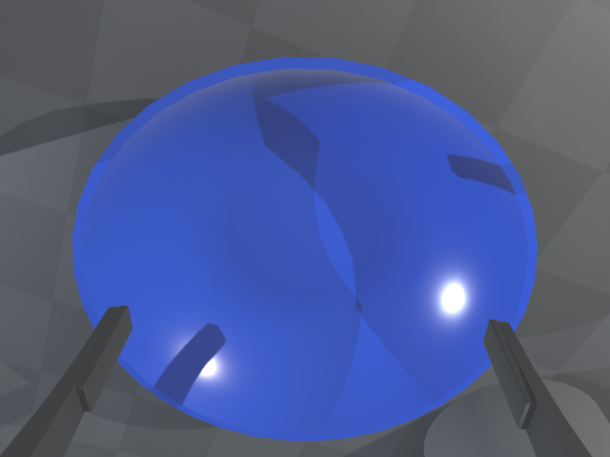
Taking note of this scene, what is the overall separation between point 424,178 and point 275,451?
0.177m

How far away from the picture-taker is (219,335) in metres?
0.207

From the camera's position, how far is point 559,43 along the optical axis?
0.531 ft

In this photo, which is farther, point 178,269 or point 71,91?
point 178,269

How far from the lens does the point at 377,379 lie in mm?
206

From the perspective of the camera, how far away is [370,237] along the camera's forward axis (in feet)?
0.638

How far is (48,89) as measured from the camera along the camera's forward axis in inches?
6.72

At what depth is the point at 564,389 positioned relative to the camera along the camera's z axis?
0.235 m

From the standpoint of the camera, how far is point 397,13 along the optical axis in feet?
0.518

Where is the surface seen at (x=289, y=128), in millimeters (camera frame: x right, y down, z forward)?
(-5, -35, 169)

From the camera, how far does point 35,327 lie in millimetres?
224

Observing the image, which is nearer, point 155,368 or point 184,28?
point 184,28

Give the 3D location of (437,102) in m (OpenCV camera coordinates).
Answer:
(0.036, -0.034, 0.132)

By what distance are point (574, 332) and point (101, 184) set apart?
0.208 meters

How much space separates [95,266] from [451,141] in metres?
0.123

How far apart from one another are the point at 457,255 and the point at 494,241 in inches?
0.73

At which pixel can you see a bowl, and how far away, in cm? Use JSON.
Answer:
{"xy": [305, 248], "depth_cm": 19.7}
